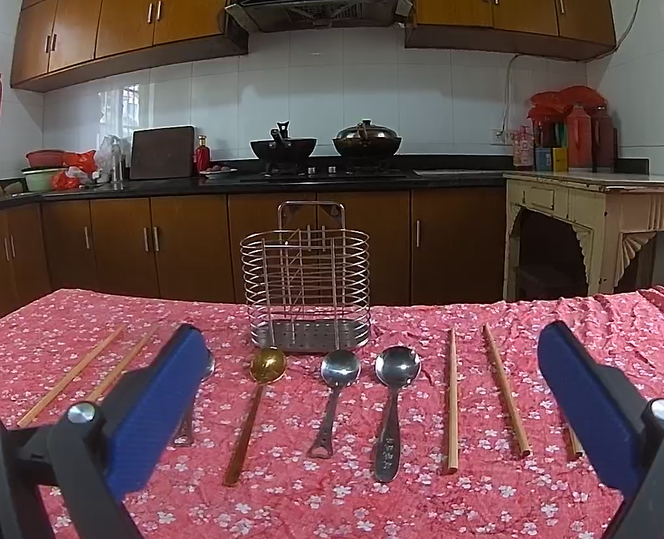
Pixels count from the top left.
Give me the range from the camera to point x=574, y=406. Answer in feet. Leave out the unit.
0.3
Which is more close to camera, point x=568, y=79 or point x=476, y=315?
point x=476, y=315
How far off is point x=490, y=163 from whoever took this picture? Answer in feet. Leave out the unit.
6.4
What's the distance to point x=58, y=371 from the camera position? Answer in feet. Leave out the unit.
1.2
